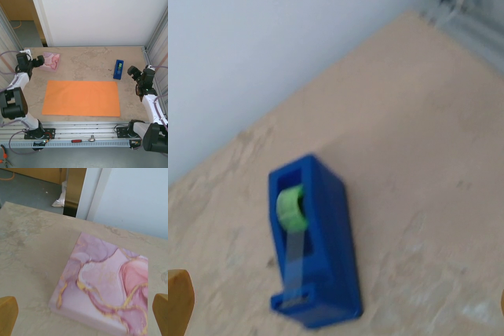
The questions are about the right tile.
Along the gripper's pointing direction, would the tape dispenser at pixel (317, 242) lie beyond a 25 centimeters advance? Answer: No
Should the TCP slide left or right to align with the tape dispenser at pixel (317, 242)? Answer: Left
